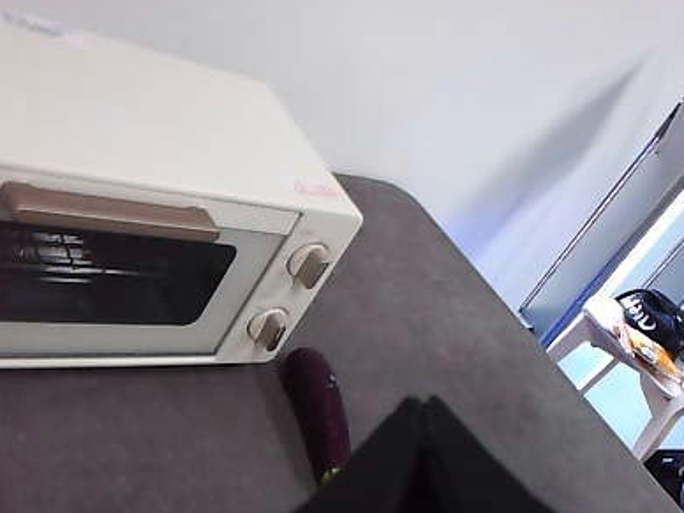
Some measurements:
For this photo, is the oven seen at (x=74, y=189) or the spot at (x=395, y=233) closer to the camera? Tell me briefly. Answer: Should be the oven seen at (x=74, y=189).
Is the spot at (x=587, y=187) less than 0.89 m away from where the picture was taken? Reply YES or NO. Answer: NO
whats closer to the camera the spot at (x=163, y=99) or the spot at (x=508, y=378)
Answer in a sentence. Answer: The spot at (x=163, y=99) is nearer.
